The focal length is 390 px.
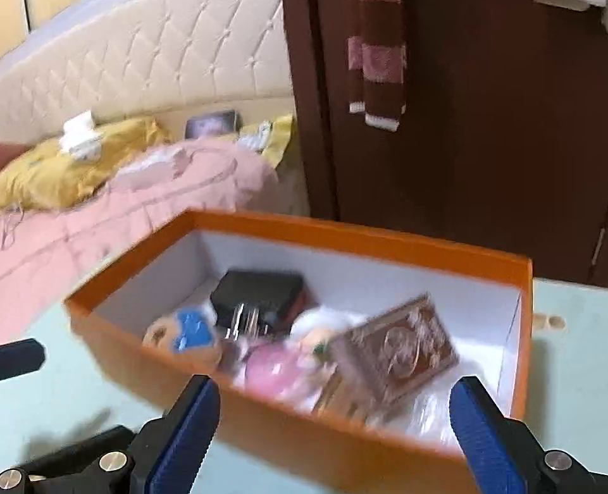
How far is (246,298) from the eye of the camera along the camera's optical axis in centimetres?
24.8

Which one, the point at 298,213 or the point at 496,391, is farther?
the point at 298,213

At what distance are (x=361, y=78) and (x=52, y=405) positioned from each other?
69.1cm

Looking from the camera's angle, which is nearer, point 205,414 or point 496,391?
point 205,414

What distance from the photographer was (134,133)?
92.9 centimetres

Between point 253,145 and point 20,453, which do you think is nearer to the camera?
point 20,453

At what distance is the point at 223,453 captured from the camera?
17.8 cm

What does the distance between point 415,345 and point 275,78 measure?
79.5cm

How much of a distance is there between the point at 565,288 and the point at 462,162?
1.911 ft

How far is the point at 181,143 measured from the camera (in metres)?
0.886

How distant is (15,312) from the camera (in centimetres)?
46.2

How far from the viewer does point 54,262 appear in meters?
0.570

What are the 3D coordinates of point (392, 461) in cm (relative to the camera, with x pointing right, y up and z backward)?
(3.0, -7.3, -11.6)

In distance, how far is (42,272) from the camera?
0.551 meters

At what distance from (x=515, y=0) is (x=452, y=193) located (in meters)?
0.457

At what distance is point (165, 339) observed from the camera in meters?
0.215

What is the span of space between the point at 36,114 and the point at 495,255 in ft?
5.093

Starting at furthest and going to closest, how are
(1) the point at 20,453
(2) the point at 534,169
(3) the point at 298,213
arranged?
(3) the point at 298,213 > (2) the point at 534,169 > (1) the point at 20,453

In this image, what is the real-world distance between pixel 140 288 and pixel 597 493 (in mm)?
261

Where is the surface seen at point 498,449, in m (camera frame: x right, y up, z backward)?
(0.042, -0.044, -0.069)

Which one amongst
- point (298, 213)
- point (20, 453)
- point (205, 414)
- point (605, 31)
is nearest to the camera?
point (205, 414)

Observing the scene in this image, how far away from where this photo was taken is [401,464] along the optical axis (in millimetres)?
115

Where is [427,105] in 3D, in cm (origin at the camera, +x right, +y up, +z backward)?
(25.0, 29.8, -74.3)
